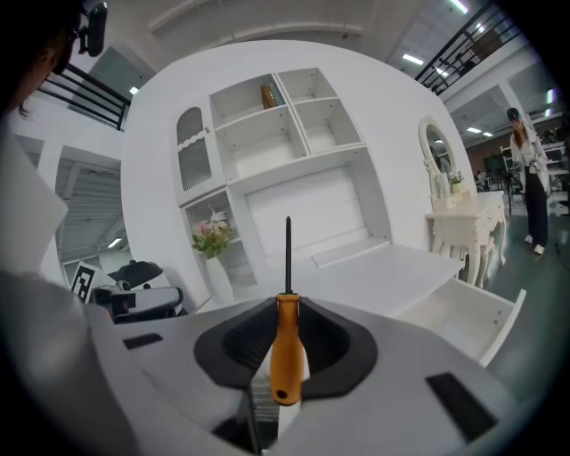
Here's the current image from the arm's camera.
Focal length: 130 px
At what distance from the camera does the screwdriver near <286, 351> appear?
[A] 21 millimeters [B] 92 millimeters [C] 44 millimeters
[B]
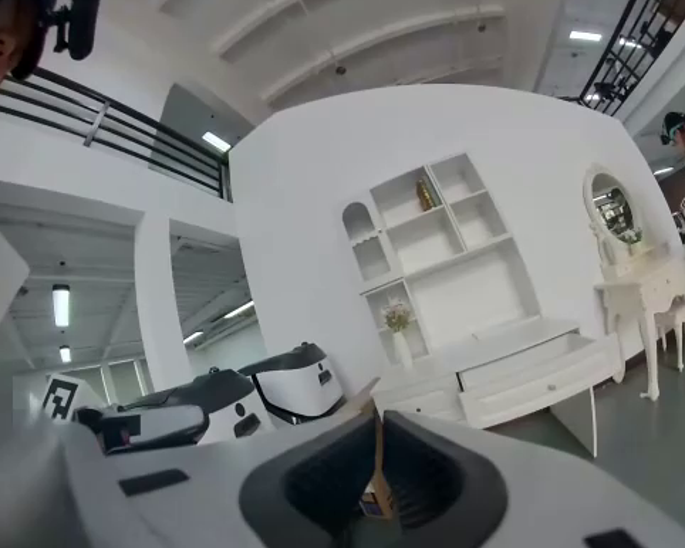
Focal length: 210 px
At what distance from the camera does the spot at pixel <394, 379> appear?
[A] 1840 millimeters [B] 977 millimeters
[B]
